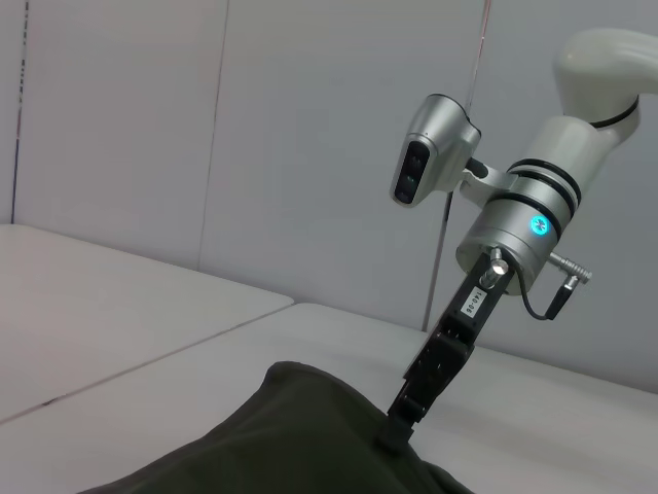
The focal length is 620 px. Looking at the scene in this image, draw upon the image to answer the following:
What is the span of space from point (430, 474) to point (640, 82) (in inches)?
12.54

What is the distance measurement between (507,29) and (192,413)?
58.1 cm

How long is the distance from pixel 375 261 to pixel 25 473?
1.835 feet

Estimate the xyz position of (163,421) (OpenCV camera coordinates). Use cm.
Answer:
(-12.5, 13.5, 50.0)

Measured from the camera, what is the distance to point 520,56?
2.525 ft

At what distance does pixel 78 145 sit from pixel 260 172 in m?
0.34

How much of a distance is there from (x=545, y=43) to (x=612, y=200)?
20.4cm

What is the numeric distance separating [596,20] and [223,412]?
604mm

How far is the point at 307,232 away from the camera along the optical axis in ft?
3.00

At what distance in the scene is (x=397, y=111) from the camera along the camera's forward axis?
2.750 ft

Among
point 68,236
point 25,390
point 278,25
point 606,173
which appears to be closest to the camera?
point 25,390

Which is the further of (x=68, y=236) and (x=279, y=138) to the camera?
(x=68, y=236)

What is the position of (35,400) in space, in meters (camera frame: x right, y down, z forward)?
(-0.226, 0.119, 0.500)

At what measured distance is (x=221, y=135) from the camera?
3.109 ft

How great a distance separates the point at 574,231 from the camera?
77.5 centimetres

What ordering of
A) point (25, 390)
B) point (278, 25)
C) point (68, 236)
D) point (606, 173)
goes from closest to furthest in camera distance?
point (25, 390)
point (606, 173)
point (278, 25)
point (68, 236)

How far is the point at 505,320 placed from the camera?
32.35 inches

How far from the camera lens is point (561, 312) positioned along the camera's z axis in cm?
79.2

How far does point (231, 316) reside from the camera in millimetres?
795

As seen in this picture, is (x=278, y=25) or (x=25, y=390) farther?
(x=278, y=25)

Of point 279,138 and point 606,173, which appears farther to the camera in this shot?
point 279,138

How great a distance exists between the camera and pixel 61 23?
3.369 ft

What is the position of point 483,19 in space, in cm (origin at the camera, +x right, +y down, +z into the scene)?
(20.0, -28.6, 78.0)
